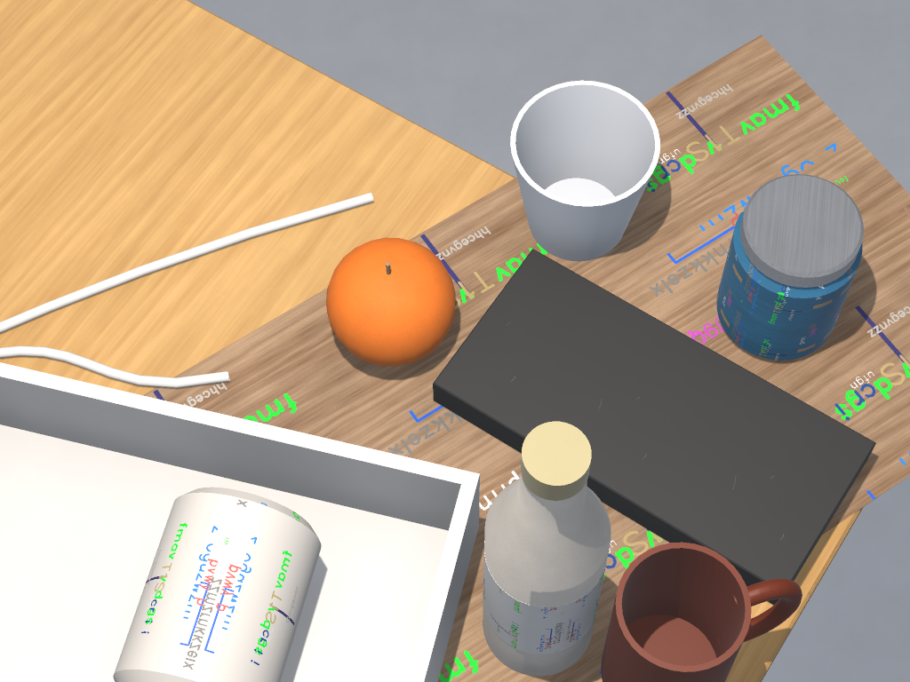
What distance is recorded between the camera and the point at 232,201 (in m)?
1.096

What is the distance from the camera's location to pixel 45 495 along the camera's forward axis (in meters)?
1.005

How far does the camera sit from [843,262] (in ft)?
3.141

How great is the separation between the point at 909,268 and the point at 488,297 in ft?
0.828

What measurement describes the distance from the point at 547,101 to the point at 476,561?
0.876 ft

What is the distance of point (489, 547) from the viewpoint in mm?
845

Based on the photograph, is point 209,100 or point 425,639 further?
point 209,100

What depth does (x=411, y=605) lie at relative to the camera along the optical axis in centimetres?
97.5

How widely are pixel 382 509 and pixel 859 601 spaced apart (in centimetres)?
103.6

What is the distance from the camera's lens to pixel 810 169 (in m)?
1.103

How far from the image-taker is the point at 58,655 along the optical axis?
96.3 cm

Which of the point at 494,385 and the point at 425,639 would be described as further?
the point at 494,385

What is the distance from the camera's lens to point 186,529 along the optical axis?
3.004 ft

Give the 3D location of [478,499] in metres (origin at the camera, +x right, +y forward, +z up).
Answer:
(0.013, 0.958, -0.085)

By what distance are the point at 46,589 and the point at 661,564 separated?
0.338m

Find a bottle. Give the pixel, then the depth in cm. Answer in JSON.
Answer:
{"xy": [545, 556], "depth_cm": 81.9}

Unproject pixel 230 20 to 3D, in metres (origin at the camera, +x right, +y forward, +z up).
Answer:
(-0.281, 2.247, 0.401)

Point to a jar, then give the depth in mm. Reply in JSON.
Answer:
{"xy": [790, 266], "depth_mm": 956}

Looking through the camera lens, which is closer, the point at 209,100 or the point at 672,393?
the point at 672,393
